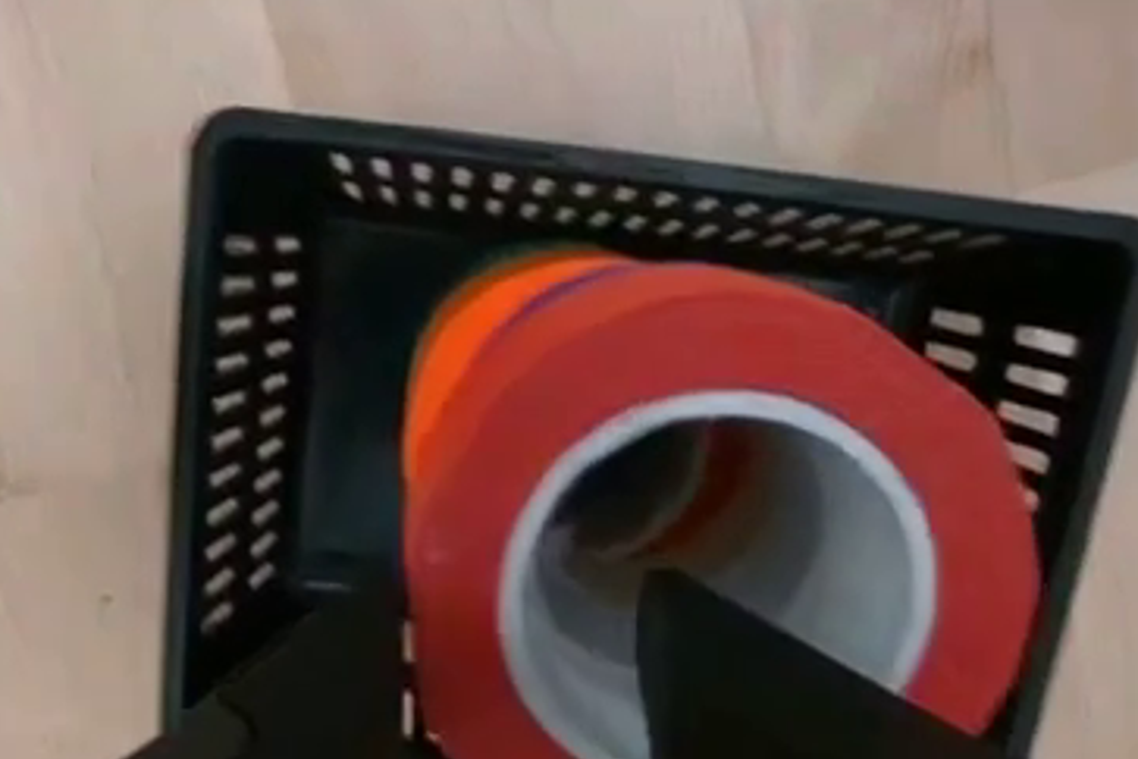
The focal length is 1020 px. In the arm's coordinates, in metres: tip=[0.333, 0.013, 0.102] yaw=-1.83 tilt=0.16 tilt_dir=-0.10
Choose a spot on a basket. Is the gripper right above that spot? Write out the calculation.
Basket: pixel (355, 211)
Where the gripper would land: (537, 618)
Offset right in the picture ≈ -0.030 m
Offset up in the picture ≈ 0.045 m
Picture right, in the arm's axes = (cos(yaw), sin(yaw)) = (cos(-1.83), sin(-1.83)) = (-0.256, -0.967)
Picture up, in the arm's axes = (-sin(yaw), cos(yaw)) = (0.967, -0.256)
Move = offset right × picture right + offset up × picture up = -0.030 × (-0.256, -0.967) + 0.045 × (0.967, -0.256) = (0.051, 0.017) m
Goal = tip + move = (0.333, 0.013) + (0.051, 0.017) = (0.384, 0.030) m
Length of the move = √(0.051² + 0.017²) = 0.054 m
Lined up (within 0.02 m)? 0.054 ≥ 0.02, so no
